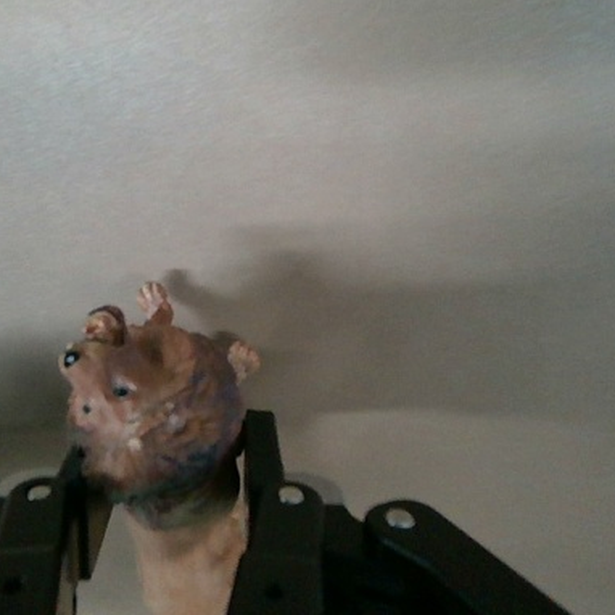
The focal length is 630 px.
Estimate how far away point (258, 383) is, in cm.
19.0
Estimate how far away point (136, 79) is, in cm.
17.1
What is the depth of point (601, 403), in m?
0.170
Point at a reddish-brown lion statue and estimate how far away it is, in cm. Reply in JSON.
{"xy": [158, 392], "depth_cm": 11.7}
